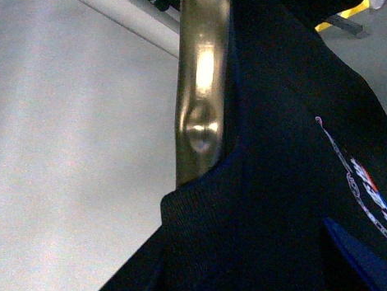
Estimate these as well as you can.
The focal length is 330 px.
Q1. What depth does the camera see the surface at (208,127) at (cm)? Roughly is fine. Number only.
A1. 9

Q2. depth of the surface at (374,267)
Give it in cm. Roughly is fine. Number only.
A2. 7

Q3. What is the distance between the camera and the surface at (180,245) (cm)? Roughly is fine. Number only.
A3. 7

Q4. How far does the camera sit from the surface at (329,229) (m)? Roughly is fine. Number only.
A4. 0.09

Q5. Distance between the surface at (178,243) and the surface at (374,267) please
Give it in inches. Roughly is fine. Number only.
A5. 2

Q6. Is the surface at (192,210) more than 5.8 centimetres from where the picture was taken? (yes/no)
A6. Yes.

